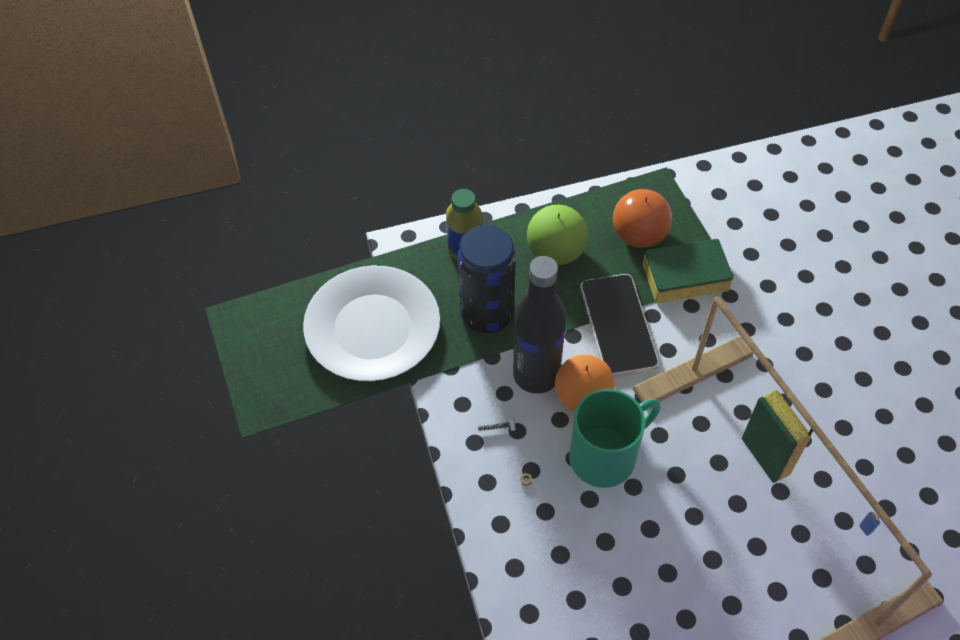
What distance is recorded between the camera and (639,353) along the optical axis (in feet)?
4.40

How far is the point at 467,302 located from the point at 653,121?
1501mm

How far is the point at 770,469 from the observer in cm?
119.1

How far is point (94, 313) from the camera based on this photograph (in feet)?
7.80

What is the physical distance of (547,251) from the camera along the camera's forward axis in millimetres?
1379

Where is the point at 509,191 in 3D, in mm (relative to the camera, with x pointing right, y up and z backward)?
(71, 310, -2553)

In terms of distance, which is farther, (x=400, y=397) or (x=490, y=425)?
(x=400, y=397)

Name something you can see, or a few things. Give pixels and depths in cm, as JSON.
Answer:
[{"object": "sponge", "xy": [687, 270], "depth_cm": 138.1}]

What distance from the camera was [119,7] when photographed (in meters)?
2.07

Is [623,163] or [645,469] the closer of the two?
[645,469]

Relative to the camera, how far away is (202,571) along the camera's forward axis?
2.05 metres

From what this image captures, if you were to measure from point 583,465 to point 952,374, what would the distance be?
0.50m

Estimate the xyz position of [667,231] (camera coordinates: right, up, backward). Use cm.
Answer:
(25.0, 11.8, -140.8)

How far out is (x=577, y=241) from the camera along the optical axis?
137.8cm

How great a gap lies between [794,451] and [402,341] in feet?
1.66

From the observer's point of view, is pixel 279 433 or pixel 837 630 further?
pixel 279 433

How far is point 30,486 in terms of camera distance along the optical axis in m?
2.15

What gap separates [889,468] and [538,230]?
52.0 cm
